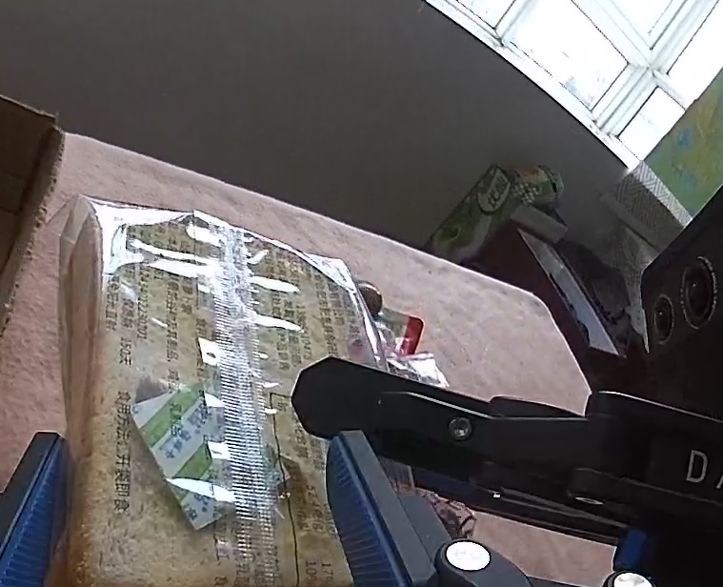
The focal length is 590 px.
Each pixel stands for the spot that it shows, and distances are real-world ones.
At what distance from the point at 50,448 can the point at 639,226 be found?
5.354 feet

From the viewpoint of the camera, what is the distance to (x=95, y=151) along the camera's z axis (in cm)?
36.9

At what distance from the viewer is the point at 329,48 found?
0.850 m

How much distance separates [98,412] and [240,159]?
881 mm

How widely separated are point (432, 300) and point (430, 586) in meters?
0.460

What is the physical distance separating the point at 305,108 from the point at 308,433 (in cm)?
86.2

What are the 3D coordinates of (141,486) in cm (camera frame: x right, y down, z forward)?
(-4.0, 3.7, 10.1)

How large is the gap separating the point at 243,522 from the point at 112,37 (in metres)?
0.783

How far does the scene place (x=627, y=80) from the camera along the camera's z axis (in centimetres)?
218.3

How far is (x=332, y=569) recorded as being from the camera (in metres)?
0.116

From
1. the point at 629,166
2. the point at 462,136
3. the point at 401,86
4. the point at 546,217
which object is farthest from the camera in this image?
the point at 629,166

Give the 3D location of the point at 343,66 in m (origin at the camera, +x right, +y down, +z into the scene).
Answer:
(-0.015, -0.357, 0.882)

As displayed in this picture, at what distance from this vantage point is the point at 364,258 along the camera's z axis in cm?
50.3

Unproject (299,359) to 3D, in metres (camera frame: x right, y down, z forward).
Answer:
(-0.015, 0.016, 0.142)

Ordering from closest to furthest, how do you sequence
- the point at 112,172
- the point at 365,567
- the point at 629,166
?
the point at 365,567 → the point at 112,172 → the point at 629,166

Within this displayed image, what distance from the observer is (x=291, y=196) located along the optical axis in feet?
3.409

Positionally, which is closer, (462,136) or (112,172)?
(112,172)

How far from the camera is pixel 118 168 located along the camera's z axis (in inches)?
14.62

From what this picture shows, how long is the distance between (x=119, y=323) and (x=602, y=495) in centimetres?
10.7

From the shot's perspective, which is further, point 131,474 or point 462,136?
point 462,136

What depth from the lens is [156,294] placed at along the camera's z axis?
0.132 meters

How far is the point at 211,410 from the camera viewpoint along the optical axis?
119mm
